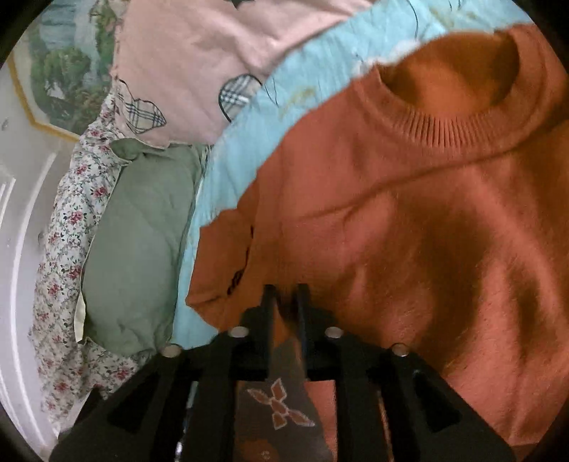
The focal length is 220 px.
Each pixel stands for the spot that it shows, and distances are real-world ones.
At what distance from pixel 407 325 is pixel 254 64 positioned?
39.4 centimetres

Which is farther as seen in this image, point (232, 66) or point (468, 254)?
point (232, 66)

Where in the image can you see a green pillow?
(138, 248)

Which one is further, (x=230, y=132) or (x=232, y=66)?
(x=230, y=132)

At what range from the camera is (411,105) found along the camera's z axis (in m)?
0.107

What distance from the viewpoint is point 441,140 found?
0.313 ft

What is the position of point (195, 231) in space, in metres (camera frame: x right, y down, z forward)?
(-0.189, -0.006, 0.458)

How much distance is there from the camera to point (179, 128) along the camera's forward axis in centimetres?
46.4

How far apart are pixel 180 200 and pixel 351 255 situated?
47.8cm

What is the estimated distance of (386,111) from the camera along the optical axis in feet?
0.407

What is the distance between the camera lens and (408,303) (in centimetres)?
10.0

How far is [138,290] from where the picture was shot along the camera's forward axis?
42.7 cm

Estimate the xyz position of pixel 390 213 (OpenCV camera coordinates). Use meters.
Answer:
(0.067, -0.013, 0.122)

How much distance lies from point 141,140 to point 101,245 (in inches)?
13.10

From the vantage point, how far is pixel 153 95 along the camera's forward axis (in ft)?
1.154

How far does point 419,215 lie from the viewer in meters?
0.108

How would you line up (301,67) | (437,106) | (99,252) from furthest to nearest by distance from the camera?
1. (99,252)
2. (301,67)
3. (437,106)

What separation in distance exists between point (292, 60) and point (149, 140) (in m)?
0.495
